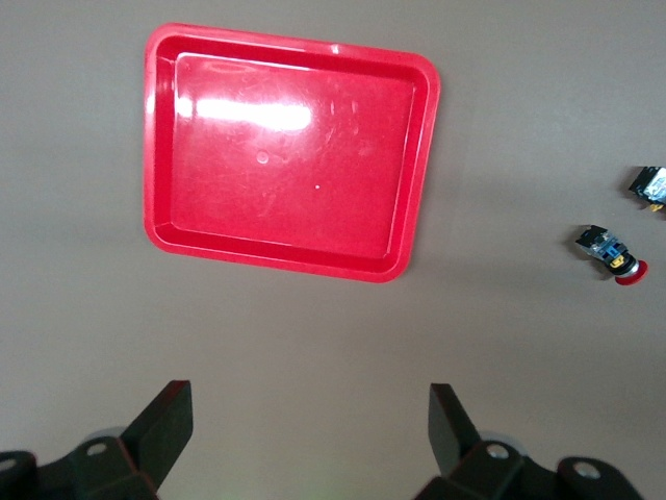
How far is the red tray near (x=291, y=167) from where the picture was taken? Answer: 49.9 centimetres
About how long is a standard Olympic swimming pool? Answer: A standard Olympic swimming pool is 50 metres long.
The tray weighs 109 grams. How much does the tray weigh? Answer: The tray weighs 109 grams.
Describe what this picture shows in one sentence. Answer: An empty reddish-pink tray lies on a plain grey surface, with two small dark objects at the right and black gripper fingers at the bottom.
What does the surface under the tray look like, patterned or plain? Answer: The surface is plain grey with no obvious pattern.
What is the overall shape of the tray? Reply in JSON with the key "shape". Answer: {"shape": "rounded rectangle"}
